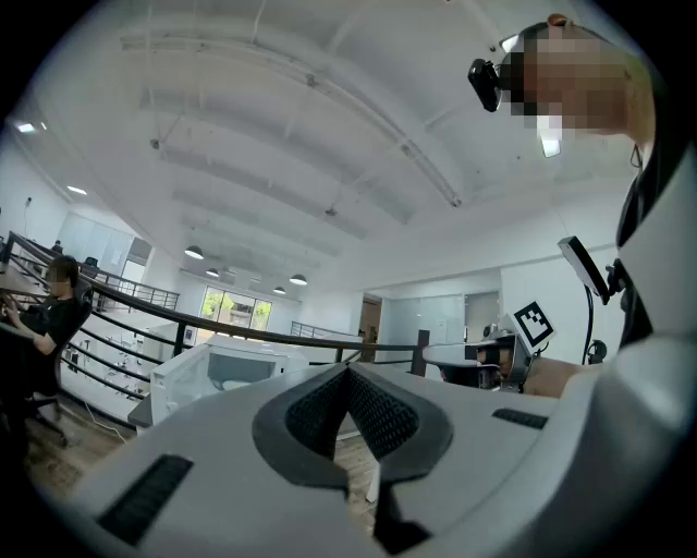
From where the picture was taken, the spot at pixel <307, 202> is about 12.4 feet away.
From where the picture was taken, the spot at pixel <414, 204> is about 10.6 feet away.
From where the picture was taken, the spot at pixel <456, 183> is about 7.5 feet away.
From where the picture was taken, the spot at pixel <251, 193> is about 11.5 feet away.
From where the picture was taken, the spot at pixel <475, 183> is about 7.2 feet away.
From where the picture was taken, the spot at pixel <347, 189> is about 10.0 feet away.
